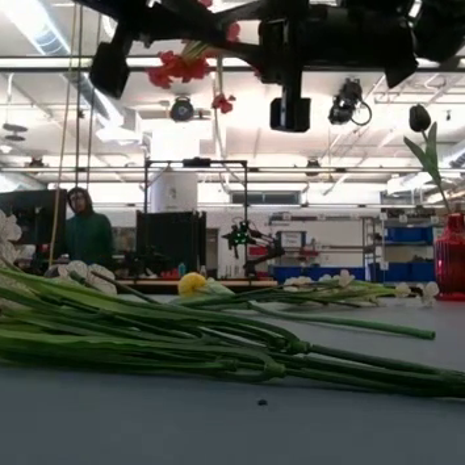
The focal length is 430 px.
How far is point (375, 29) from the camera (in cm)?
41.3
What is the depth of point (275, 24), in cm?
46.0
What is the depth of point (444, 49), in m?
0.434
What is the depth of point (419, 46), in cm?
44.8
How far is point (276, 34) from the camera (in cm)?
46.1
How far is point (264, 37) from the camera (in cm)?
47.4
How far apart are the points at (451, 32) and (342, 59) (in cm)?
10.4
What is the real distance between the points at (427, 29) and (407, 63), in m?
0.034
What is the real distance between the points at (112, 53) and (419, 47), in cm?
31.4
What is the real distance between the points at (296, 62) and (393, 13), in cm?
11.5
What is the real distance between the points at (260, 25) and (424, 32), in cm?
16.8
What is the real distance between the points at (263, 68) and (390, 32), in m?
0.129
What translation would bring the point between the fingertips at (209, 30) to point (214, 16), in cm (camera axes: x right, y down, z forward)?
0.5, -0.9, -0.8
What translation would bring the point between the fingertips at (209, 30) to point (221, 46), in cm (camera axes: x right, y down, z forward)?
1.1, 1.4, -0.1
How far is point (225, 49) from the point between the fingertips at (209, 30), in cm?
2.2
